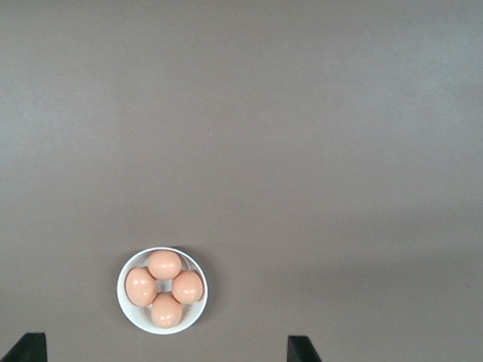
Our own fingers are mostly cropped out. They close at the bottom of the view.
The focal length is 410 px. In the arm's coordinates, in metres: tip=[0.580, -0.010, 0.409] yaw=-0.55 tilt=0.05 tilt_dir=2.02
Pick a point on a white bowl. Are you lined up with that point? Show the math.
White bowl: pixel (137, 314)
Going straight down, the gripper lands at: (199, 212)
Offset right in the picture ≈ -0.084 m
Offset up in the picture ≈ -0.134 m
Picture right, in the arm's axes = (cos(yaw), sin(yaw)) = (cos(-0.55), sin(-0.55)) = (0.853, -0.523)
Picture up, in the arm's axes = (-sin(yaw), cos(yaw)) = (0.523, 0.853)
Move = offset right · picture right + offset up · picture up = -0.084 · (0.853, -0.523) + (-0.134) · (0.523, 0.853) = (-0.142, -0.070) m
New position = tip + move = (0.580, -0.010) + (-0.142, -0.070) = (0.438, -0.080) m
Length of the move = √((-0.142)² + (-0.070)²) = 0.158 m
Lined up (within 0.02 m)? 0.158 ≥ 0.02, so no
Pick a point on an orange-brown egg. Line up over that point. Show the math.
Orange-brown egg: pixel (163, 261)
Going straight down, the gripper lands at: (199, 212)
Offset right in the picture ≈ -0.045 m
Offset up in the picture ≈ -0.057 m
Picture right, in the arm's axes = (cos(yaw), sin(yaw)) = (cos(-0.55), sin(-0.55)) = (0.853, -0.523)
Picture up, in the arm's axes = (-sin(yaw), cos(yaw)) = (0.523, 0.853)
Move = offset right · picture right + offset up · picture up = -0.045 · (0.853, -0.523) + (-0.057) · (0.523, 0.853) = (-0.068, -0.025) m
New position = tip + move = (0.580, -0.010) + (-0.068, -0.025) = (0.512, -0.035) m
Length of the move = √((-0.068)² + (-0.025)²) = 0.072 m
Lined up before moving (within 0.02 m)? 0.072 ≥ 0.02, so no
